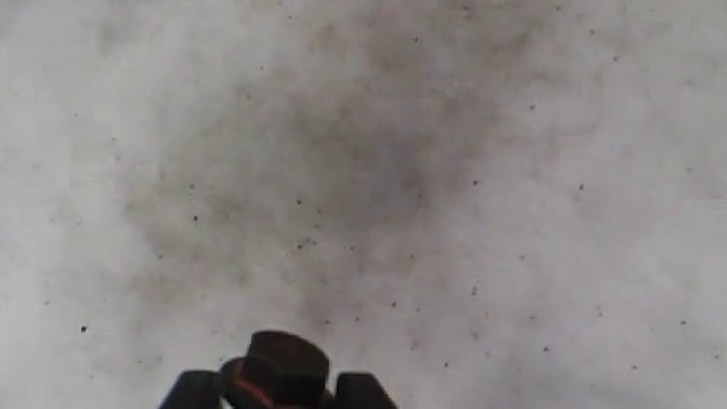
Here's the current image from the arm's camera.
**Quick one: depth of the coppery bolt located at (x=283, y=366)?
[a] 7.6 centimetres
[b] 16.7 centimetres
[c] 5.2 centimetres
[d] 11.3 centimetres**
d

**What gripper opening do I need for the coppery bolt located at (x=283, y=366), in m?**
0.013 metres

